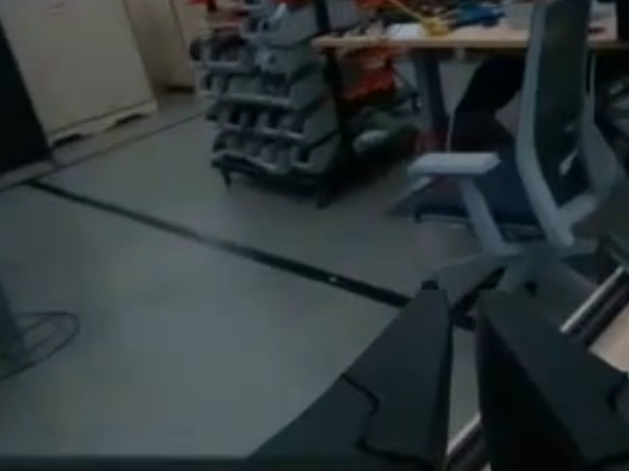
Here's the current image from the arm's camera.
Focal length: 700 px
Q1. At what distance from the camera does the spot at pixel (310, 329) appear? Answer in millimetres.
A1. roughly 2552mm

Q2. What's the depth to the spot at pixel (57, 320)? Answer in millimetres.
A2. roughly 3043mm

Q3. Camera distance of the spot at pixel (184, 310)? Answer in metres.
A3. roughly 2.882m

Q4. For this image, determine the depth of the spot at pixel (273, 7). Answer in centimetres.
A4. roughly 327.8cm

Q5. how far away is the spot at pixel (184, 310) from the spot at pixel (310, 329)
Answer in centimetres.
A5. roughly 59.6cm

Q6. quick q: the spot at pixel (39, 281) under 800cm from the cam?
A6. yes

